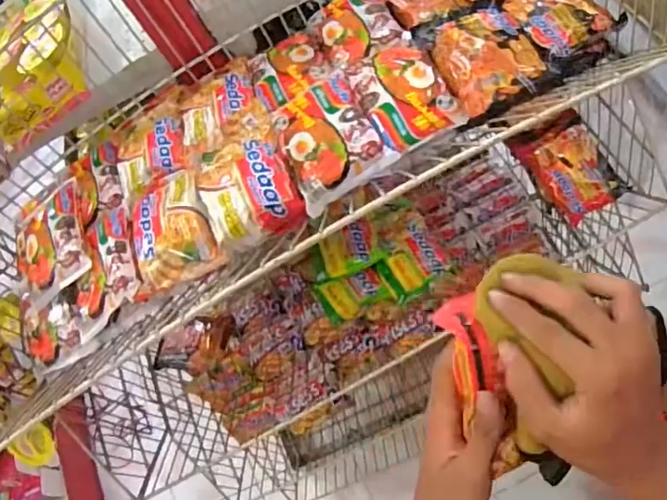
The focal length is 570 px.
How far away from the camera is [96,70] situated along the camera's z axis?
69.8cm

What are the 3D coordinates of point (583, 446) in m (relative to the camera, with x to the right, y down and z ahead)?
(0.148, 0.118, 0.305)

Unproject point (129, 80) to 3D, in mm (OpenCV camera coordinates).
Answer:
(-283, -227, 717)

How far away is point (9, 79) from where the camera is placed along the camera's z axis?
711mm

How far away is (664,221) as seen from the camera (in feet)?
4.59

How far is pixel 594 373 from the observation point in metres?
0.29

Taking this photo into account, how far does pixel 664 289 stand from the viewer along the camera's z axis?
141.3 cm

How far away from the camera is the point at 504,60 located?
1.811 ft

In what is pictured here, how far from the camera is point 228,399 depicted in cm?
112.9

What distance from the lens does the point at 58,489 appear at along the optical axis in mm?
1512

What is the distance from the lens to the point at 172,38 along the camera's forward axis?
677 mm
